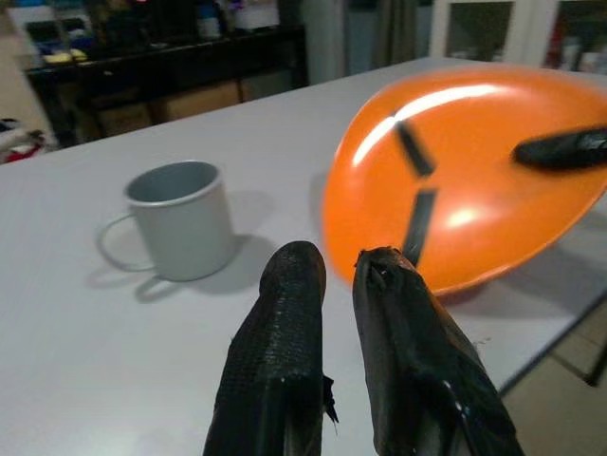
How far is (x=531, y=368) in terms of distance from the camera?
24.3 cm

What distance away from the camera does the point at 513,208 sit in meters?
0.273

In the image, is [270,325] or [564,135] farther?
[564,135]

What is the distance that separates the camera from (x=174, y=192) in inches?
13.97

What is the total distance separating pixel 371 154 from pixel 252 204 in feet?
0.477

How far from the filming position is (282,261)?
0.084 metres

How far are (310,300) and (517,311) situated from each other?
0.835 ft

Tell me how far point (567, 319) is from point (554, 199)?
0.277ft

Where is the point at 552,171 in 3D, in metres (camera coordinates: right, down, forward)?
(0.172, -0.041, 0.269)

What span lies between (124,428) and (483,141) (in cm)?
33.1

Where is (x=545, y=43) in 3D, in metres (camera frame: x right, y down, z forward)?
(0.638, -0.500, 1.022)

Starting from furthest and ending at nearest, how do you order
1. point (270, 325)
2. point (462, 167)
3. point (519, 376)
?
point (462, 167) > point (519, 376) > point (270, 325)

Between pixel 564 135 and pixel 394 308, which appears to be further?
pixel 564 135

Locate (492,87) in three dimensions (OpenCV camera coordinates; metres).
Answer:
(0.165, -0.127, 0.341)

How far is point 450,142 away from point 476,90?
0.194ft

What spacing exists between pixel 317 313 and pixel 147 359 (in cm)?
23.8

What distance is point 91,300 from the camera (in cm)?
32.0

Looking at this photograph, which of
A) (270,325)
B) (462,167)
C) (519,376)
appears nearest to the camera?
(270,325)

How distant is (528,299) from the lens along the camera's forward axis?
0.281 meters

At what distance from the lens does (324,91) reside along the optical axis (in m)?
0.850

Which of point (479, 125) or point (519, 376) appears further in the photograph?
point (479, 125)

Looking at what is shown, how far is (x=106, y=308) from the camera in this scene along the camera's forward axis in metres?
0.311

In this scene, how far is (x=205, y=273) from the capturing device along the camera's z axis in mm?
334
